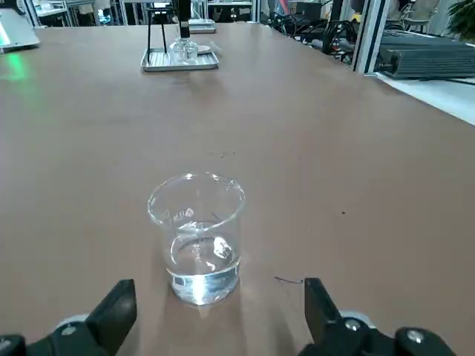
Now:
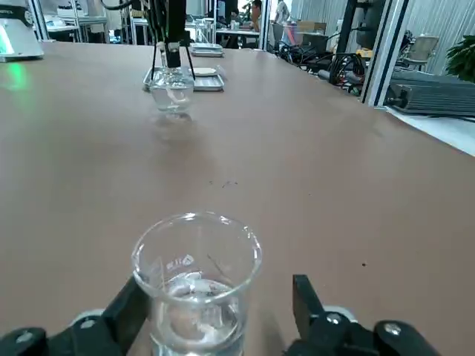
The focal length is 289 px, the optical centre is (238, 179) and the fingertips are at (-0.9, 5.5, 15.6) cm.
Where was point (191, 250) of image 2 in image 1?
[192, 204]
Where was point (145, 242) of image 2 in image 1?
[157, 196]
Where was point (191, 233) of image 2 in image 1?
[191, 191]
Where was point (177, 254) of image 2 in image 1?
[181, 207]
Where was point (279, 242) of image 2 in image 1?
[271, 201]
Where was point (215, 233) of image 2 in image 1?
[210, 191]
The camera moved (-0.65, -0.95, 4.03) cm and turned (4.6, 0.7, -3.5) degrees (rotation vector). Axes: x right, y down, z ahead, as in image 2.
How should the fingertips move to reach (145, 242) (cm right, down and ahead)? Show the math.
Match in image 1: (157, 196)
Lens distortion: small
Without the rotation = (157, 196) rotated by (-4.6, -0.7, 3.5) degrees = (151, 214)
Disparity in y = 214 - 242 = -28 px
Pixels from centre = 214 - 179 = 35 px
Depth = (focal length * move down - pixels from centre * move ahead) / disparity = (289 * (-0.95) - 35 * 4.03) / (-28) = (-274.55 - 141.05) / (-28) = -415.6 / (-28) = 14.8 cm
Right of the camera = (x - centre x) * depth / focal length = (145 - 238) * 14.8 / 289 = -4.8 cm
Down from the camera = (y - centre y) * depth / focal length = (242 - 179) * 14.8 / 289 = 3.2 cm
From the fingertips = (right, down, depth) - fingertips = (-4.8, 3.2, 14.8) - (-0.9, 5.5, 15.6) = (-3.9, -2.3, -0.8) cm
Is that point where the fingertips would close? no
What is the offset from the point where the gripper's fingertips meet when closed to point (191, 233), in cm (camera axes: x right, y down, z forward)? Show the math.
Match in image 1: (191, 191)
Lens distortion: small
Without the rotation = (191, 191) rotated by (-4.6, -0.7, 3.5) degrees = (186, 211)
Disparity in y = 211 - 233 = -22 px
Pixels from centre = 211 - 179 = 32 px
Depth = (focal length * move down - pixels from centre * move ahead) / disparity = (289 * (-0.95) - 32 * 4.03) / (-22) = (-274.55 - 128.96) / (-22) = -403.51 / (-22) = 18.3 cm
Right of the camera = (x - centre x) * depth / focal length = (191 - 238) * 18.3 / 289 = -3.0 cm
Down from the camera = (y - centre y) * depth / focal length = (233 - 179) * 18.3 / 289 = 3.4 cm
From the fingertips = (right, down, depth) - fingertips = (-3.0, 3.4, 18.3) - (-0.9, 5.5, 15.6) = (-2.1, -2.1, 2.7) cm
Is that point where the fingertips would close? no
